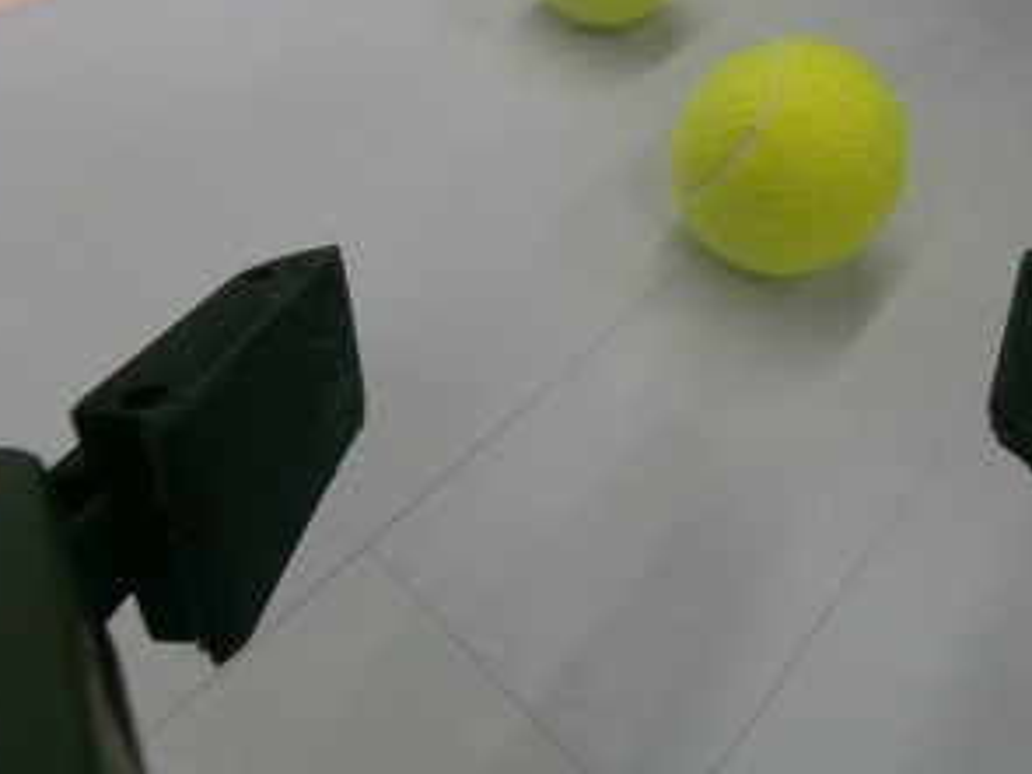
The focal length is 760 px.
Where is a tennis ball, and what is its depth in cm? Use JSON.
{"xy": [792, 141], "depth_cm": 19.1}
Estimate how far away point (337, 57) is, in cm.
29.7
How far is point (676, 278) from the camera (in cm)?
23.5
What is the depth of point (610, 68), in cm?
29.9
